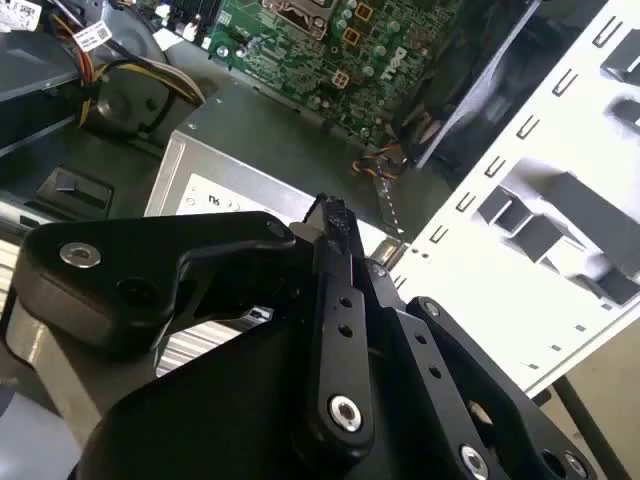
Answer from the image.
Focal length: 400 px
> Tell me the depth offset from point (191,315) to point (222,123). (Unit: millimetres) Reply in plain English.
145 millimetres more distance.
> Identify the one closer to the camera: point (607,237) or point (45,258). Reply in plain English.
Point (45,258), I think.
> If you measured straight from point (222,123) to point (301,342) with a ruler, what would you get? (Unit: millimetres) Reply in plain English.
About 187 millimetres apart.
> What is the distance between the camera and point (444,378)? (Unit: millimetres) Reply in plain English.
82 millimetres, roughly.
> Please tell me the depth of point (301,342) as seen from the camera. (Unit: millimetres) Reply in plain English.
I'd estimate 83 millimetres.
> How far back from the lens is point (220,285)? (Unit: millimetres) Reply in plain English.
Maybe 97 millimetres.
> In the actual world, point (444,378) is how far from point (220,285)? (Unit: millimetres) Reply in plain English.
56 millimetres or so.
> Please compute the straight-line distance between point (191,315) and point (607,237). (Unit: millimetres) Reply in plain English.
Roughly 326 millimetres in a straight line.
